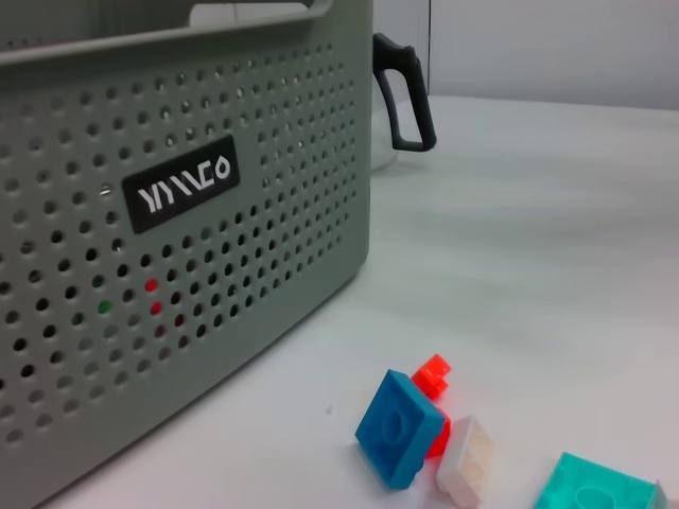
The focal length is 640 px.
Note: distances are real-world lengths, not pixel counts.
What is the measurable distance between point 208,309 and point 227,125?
0.254ft

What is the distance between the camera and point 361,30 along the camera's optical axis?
1.119ft

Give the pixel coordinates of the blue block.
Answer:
(399, 426)

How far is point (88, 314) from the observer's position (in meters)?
0.228

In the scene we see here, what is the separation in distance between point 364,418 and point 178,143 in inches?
5.14

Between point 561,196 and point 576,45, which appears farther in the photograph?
point 576,45

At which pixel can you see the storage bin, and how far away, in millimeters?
(180, 212), 251 millimeters

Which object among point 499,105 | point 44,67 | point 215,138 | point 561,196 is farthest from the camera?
point 499,105

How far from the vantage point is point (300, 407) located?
11.39 inches

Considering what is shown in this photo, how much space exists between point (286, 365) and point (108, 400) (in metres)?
0.097

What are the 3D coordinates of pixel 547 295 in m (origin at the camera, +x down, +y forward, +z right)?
(0.021, 0.369, 0.122)

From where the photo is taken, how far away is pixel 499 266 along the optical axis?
1.330 feet

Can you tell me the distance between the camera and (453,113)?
810 millimetres

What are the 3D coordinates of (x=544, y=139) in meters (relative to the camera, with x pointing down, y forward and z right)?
(-0.124, 0.674, 0.219)

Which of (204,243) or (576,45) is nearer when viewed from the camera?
(204,243)

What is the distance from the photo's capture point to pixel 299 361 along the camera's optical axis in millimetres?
323

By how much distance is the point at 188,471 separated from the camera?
25.7 centimetres

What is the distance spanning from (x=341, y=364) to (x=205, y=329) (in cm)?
7.4

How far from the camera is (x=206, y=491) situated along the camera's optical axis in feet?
0.808
